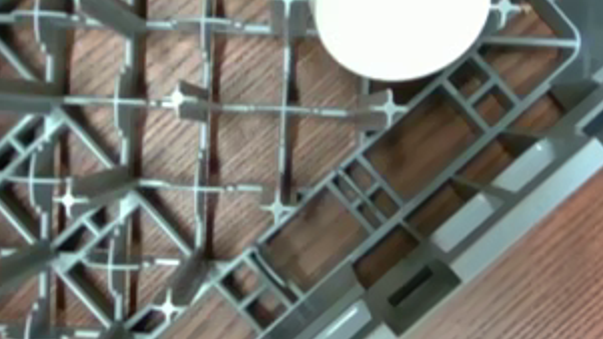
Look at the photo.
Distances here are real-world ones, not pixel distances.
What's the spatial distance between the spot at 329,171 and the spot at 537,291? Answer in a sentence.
The actual distance between the spot at 329,171 and the spot at 537,291 is close to 12.5 centimetres.
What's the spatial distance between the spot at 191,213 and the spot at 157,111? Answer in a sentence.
The actual distance between the spot at 191,213 and the spot at 157,111 is close to 5.3 centimetres.
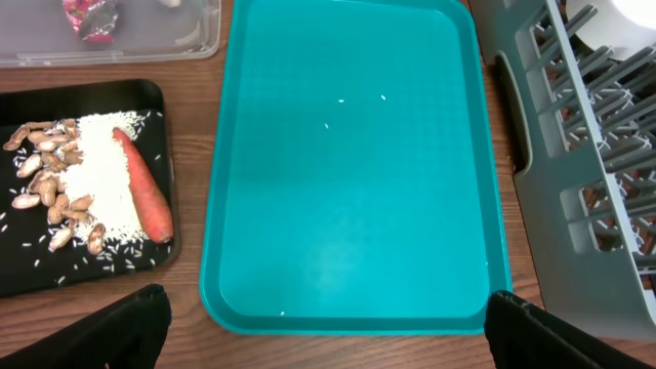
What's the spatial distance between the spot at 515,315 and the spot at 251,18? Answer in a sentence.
The actual distance between the spot at 515,315 and the spot at 251,18 is close to 42.2 centimetres.
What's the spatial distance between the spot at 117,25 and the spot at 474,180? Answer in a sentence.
The actual distance between the spot at 117,25 and the spot at 474,180 is close to 44.2 centimetres.
